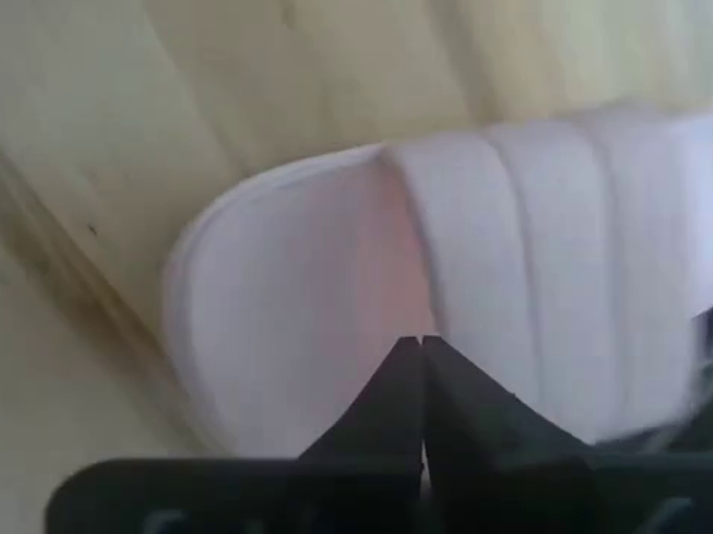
(1) What depth does the camera see the spot at (2, 58) at?
Solution: 10.8 centimeters
(2) Estimate the distance between the camera and the spot at (597, 352).
Solution: 13.8 centimeters
(3) How far off is the spot at (458, 294) from whoever took this picture?
Solution: 12.0 centimeters
